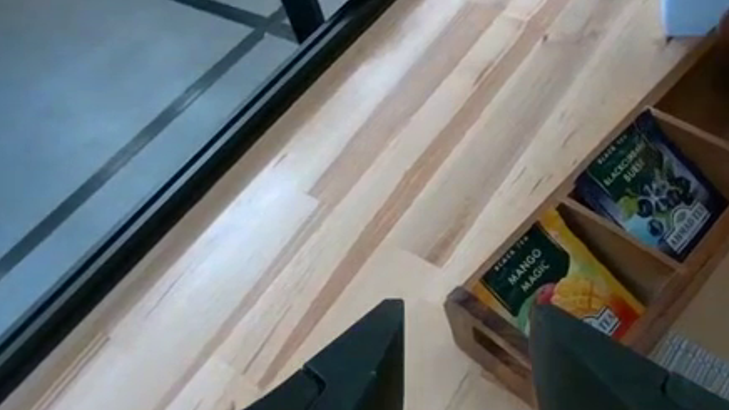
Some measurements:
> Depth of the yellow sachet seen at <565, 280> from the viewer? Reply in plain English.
Its depth is about 25 centimeters.
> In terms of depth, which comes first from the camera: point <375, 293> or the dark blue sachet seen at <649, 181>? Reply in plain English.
The dark blue sachet seen at <649, 181>, I think.
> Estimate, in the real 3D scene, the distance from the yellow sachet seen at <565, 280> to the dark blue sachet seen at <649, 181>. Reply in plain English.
My estimate is 8 centimeters.
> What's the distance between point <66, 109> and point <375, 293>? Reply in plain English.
Close to 215 centimeters.
